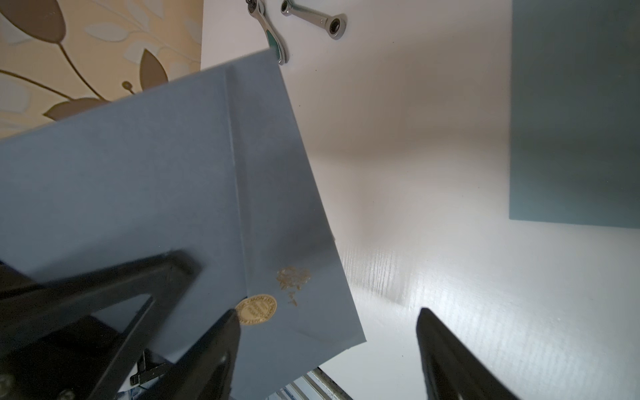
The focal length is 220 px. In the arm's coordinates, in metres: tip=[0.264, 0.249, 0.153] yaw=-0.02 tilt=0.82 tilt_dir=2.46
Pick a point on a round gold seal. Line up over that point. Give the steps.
Round gold seal: at (256, 309)
Going straight down, the gripper lands at: (429, 257)
Offset right in the picture ≈ -0.061 m
Offset up in the picture ≈ -0.014 m
Picture right, in the arm's axes = (cos(yaw), sin(yaw)) = (cos(-0.02), sin(-0.02)) = (1.000, -0.020)
Picture up, in the arm's axes = (-sin(yaw), cos(yaw)) = (0.020, 1.000)
Move = offset right * picture right + offset up * picture up = -0.061 * (1.000, -0.020) + (-0.014) * (0.020, 1.000) = (-0.061, -0.013) m
Goal = tip + move = (0.264, 0.249) + (-0.061, -0.013) = (0.203, 0.236) m
Distance to move = sqrt((-0.061)^2 + (-0.013)^2) = 0.062 m
Lined up to begin with (within 0.02 m)? 0.062 >= 0.02, so no
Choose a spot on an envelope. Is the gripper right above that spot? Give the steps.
Envelope: at (139, 173)
Going straight down, the gripper lands at: (429, 257)
Offset right in the picture ≈ -0.048 m
Offset up in the picture ≈ 0.058 m
Picture right, in the arm's axes = (cos(yaw), sin(yaw)) = (cos(-0.02), sin(-0.02)) = (1.000, -0.020)
Picture up, in the arm's axes = (-sin(yaw), cos(yaw)) = (0.020, 1.000)
Move = offset right * picture right + offset up * picture up = -0.048 * (1.000, -0.020) + 0.058 * (0.020, 1.000) = (-0.047, 0.059) m
Goal = tip + move = (0.264, 0.249) + (-0.047, 0.059) = (0.217, 0.308) m
Distance to move = sqrt((-0.047)^2 + 0.059^2) = 0.075 m
Lined up (within 0.02 m)? 0.075 >= 0.02, so no
